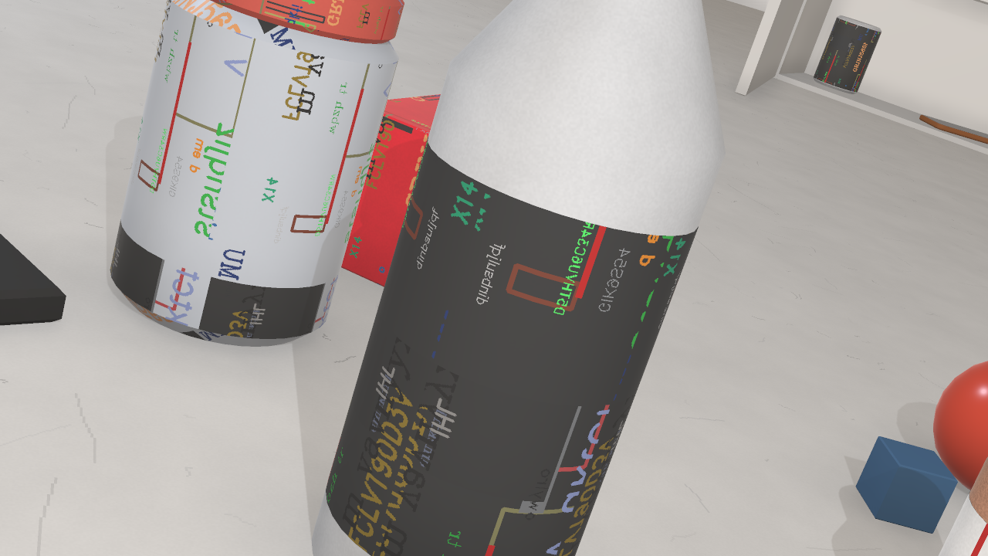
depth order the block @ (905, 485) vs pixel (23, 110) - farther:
Pixel (23, 110)
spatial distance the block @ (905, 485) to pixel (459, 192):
241 mm
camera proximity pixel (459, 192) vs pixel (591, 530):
Pixel (459, 192)
